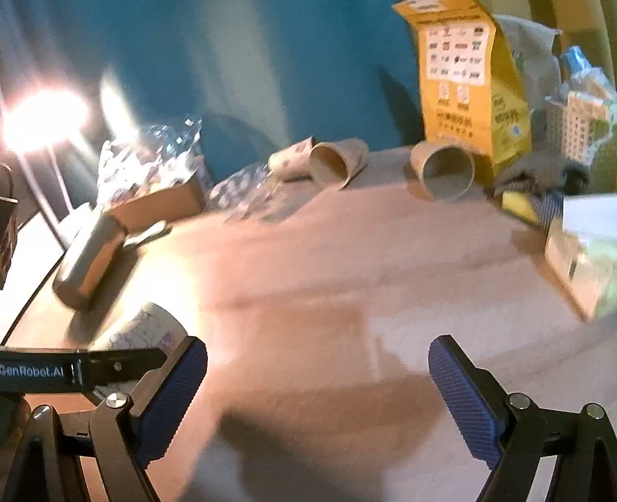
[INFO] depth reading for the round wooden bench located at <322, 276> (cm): 30.2
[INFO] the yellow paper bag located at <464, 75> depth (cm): 28.7
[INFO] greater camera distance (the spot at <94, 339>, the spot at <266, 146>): spot at <266, 146>
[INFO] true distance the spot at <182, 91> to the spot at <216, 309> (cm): 42.8
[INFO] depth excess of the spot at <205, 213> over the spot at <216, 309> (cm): 19.9
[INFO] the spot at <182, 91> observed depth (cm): 47.9
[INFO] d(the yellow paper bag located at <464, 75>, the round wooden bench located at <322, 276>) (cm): 29.7
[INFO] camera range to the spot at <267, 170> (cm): 47.3
